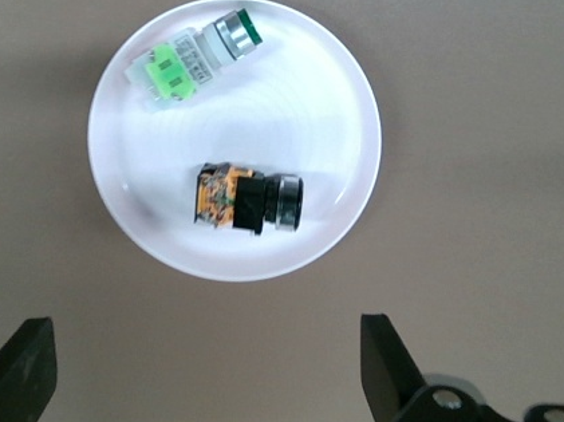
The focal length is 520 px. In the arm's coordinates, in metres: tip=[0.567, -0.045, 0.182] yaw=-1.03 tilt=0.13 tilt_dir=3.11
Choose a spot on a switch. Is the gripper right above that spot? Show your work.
Switch: at (251, 198)
Spot straight below the gripper: (241, 167)
Gap right in the picture ≈ 0.008 m
Gap up in the picture ≈ -0.015 m
Picture right, in the arm's axes = (cos(yaw), sin(yaw)) = (cos(-1.03), sin(-1.03)) = (0.515, -0.857)
Picture up, in the arm's axes = (-sin(yaw), cos(yaw)) = (0.857, 0.515)
Move = gap right * picture right + gap up * picture up = 0.008 * (0.515, -0.857) + (-0.015) * (0.857, 0.515) = (-0.009, -0.015) m
Goal = tip + move = (0.567, -0.045) + (-0.009, -0.015) = (0.558, -0.060) m
Distance to move = sqrt((-0.009)^2 + (-0.015)^2) = 0.017 m
Lined up (within 0.02 m)? 0.017 < 0.02, so yes
